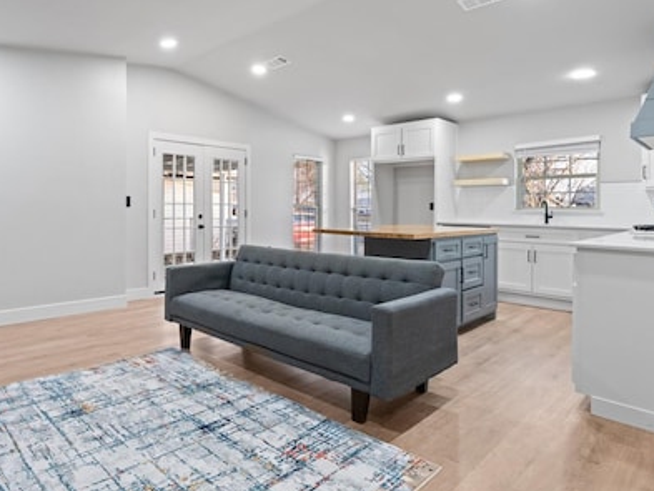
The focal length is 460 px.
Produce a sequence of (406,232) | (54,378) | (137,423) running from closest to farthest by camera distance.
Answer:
(137,423) < (54,378) < (406,232)

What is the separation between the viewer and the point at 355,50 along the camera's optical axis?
4.91m

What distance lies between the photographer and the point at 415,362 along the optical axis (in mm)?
2647

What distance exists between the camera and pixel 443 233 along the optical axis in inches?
163

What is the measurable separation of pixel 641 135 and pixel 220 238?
4608mm

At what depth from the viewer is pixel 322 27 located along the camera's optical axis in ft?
14.6

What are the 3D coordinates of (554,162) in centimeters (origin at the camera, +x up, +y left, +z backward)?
(105, -271, -610)

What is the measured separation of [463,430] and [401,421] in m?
0.30

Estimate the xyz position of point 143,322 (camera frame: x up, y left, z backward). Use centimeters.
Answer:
(-75, 181, -432)

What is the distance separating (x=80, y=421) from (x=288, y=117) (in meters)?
5.63

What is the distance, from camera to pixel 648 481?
7.59 feet

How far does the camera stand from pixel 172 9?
363 centimetres

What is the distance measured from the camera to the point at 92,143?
446 cm

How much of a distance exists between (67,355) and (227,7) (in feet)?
10.4

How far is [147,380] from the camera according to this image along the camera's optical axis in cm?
292

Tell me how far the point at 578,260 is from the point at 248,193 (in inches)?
178

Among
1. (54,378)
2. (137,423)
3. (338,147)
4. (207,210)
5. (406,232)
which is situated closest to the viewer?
(137,423)

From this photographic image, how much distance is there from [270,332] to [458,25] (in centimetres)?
333

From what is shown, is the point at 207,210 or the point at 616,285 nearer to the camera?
the point at 616,285

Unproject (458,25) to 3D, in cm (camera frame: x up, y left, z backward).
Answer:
(204, -117, -432)

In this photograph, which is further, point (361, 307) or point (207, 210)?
point (207, 210)

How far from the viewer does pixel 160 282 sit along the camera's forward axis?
18.1 ft

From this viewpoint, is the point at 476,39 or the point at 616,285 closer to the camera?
the point at 616,285
